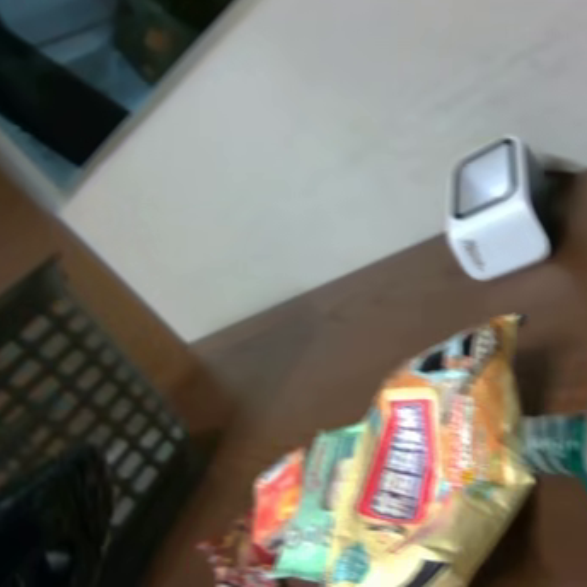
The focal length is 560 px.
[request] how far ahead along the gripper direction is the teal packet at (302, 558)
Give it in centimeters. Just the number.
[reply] 17.9
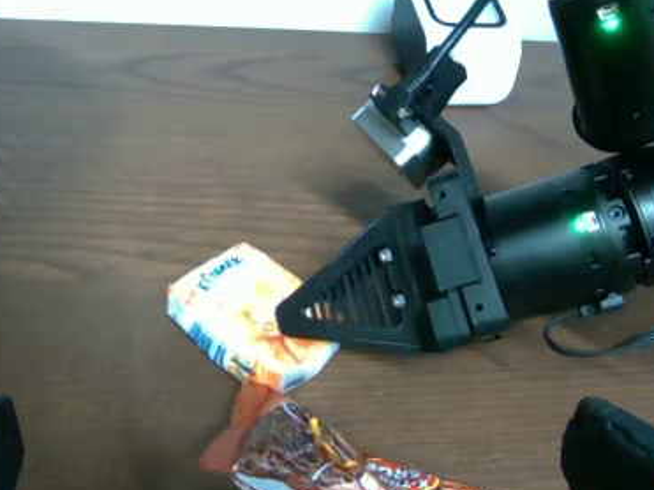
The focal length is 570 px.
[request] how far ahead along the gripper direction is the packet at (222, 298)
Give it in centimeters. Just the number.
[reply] 16.5
